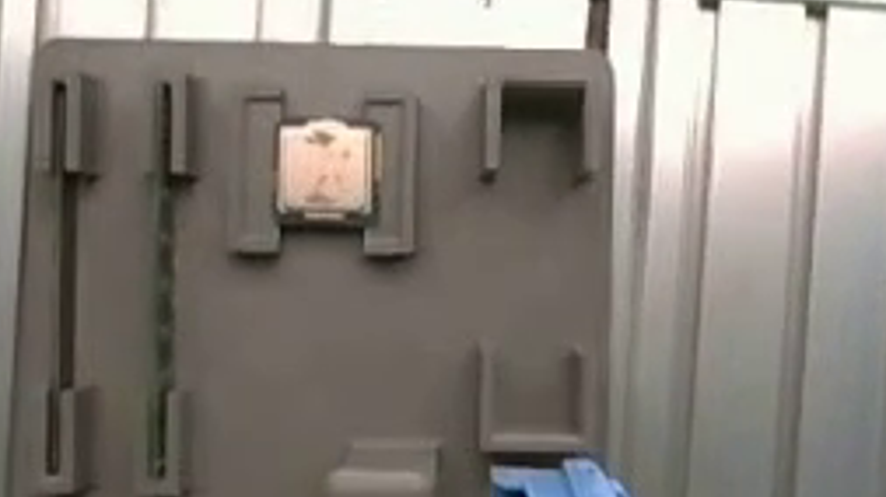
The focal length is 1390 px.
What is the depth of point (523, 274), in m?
0.50
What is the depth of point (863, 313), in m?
0.51
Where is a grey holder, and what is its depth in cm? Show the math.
Position in the image: (313, 264)
Edges: (19, 349), (604, 362)
Size in the image = sqrt((604 - 19)^2 + (362 - 349)^2) = 585 px
Actual size ≈ 20.6 cm
Distance from the camera = focal length * actual size / size in the image = 1390 * 20.6 / 585 = 48.9 cm
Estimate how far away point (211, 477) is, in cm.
49.3
